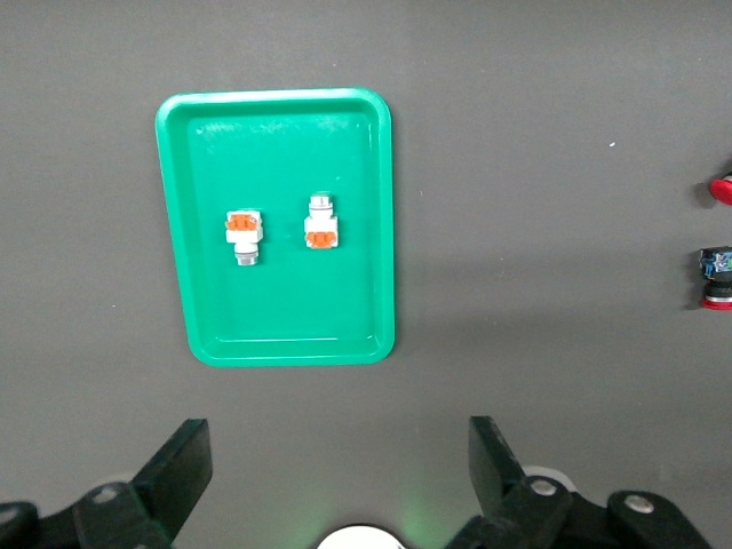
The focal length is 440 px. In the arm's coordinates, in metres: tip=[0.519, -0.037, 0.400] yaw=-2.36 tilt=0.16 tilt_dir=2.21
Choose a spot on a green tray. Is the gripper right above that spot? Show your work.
Green tray: at (260, 151)
Going straight down, the gripper lands at: (368, 249)
Error right in the image ~ -0.126 m
Error up in the image ~ 0.120 m
Image right, in the arm's axes = (cos(yaw), sin(yaw)) = (cos(-2.36), sin(-2.36)) = (-0.710, -0.704)
Image up, in the arm's axes = (-sin(yaw), cos(yaw)) = (0.704, -0.710)
Move = error right * image right + error up * image up = -0.126 * (-0.710, -0.704) + 0.120 * (0.704, -0.710) = (0.174, 0.004) m
New position = tip + move = (0.519, -0.037) + (0.174, 0.004) = (0.693, -0.033) m
Length of the move = sqrt(0.174**2 + 0.004**2) = 0.174 m
Lined up (within 0.02 m)? 0.174 >= 0.02, so no
